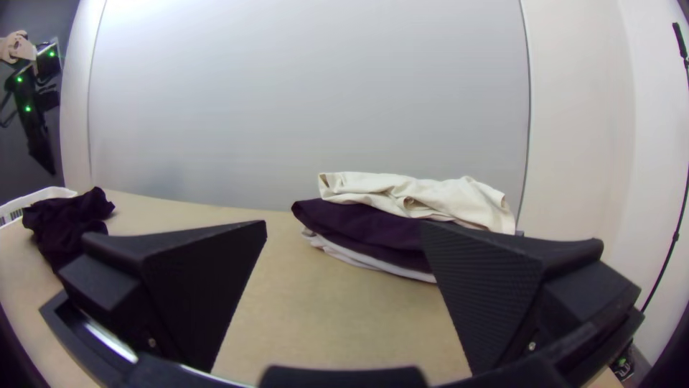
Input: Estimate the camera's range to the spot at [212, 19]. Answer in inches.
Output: 24.0
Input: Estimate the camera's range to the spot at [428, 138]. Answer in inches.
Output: 26.0
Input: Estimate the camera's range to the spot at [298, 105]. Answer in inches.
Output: 25.9
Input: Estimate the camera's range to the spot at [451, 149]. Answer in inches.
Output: 26.2
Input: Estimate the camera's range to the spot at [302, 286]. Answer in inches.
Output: 11.9
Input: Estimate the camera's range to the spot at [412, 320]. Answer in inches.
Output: 9.3
